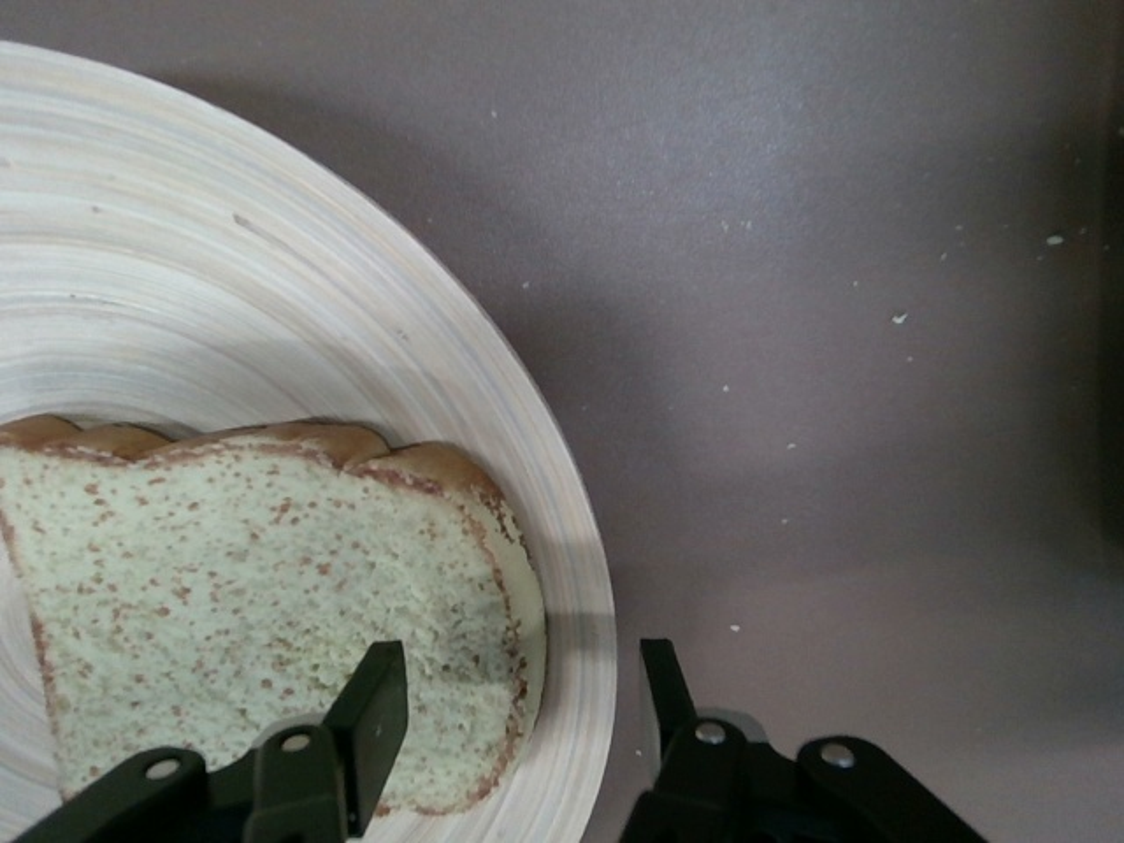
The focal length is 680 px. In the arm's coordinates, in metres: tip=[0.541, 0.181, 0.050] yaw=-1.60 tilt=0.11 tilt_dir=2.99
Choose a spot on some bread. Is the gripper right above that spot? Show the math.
Bread: at (248, 599)
Going straight down, the gripper lands at: (523, 652)
Error right in the picture ≈ -0.073 m
Error up in the picture ≈ 0.011 m
Picture right, in the arm's axes = (cos(yaw), sin(yaw)) = (cos(-1.60), sin(-1.60)) = (-0.029, -1.000)
Picture up, in the arm's axes = (-sin(yaw), cos(yaw)) = (1.000, -0.029)
Move = error right × picture right + error up × picture up = -0.073 × (-0.029, -1.000) + 0.011 × (1.000, -0.029) = (0.013, 0.073) m
Target = tip + move = (0.541, 0.181) + (0.013, 0.073) = (0.554, 0.254) m
Distance to move = √(0.013² + 0.073²) = 0.074 m
Lined up (within 0.02 m)? 0.074 ≥ 0.02, so no
